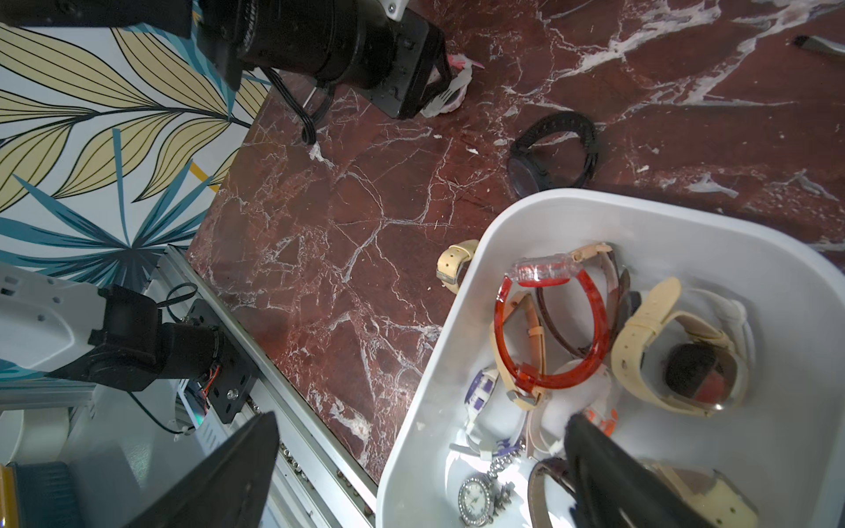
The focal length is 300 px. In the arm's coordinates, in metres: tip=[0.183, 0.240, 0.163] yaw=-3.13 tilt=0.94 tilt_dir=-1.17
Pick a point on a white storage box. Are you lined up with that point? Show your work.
White storage box: at (685, 229)
Where the gripper would land if lowered vertically: (511, 406)
Error right in the image ~ 0.109 m
Error up in the image ~ 0.084 m
Image right, in the arm's axes = (cos(yaw), sin(yaw)) = (cos(-3.13), sin(-3.13)) = (-1.000, -0.012)
Image up, in the arm's axes = (-sin(yaw), cos(yaw)) = (0.012, -1.000)
Move = error right * image right + error up * image up = 0.109 * (-1.000, -0.012) + 0.084 * (0.012, -1.000) = (-0.108, -0.085) m
Target = tip + move = (0.183, 0.240) + (-0.108, -0.085) = (0.075, 0.155) m
Distance to move = sqrt((-0.108)**2 + (-0.085)**2) = 0.137 m
Lined up (within 0.02 m)? 0.137 >= 0.02, so no
